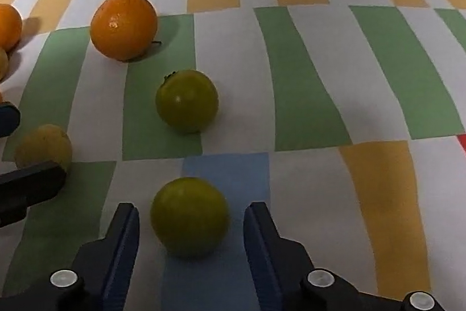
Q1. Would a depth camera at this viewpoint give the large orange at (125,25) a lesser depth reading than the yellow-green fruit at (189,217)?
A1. no

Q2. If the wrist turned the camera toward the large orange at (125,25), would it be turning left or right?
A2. left

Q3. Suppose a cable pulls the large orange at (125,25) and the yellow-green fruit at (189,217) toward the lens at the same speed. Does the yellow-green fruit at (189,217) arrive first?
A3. yes

